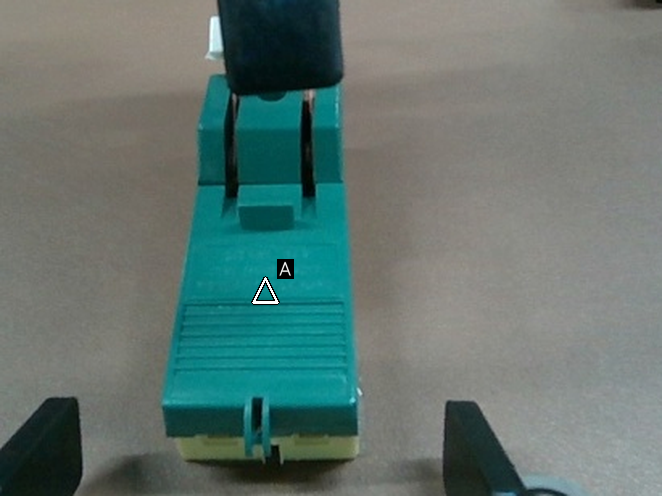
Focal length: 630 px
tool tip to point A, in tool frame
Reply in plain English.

0.1 cm to the right, 4.0 cm up and 0.5 cm back to reach point A.

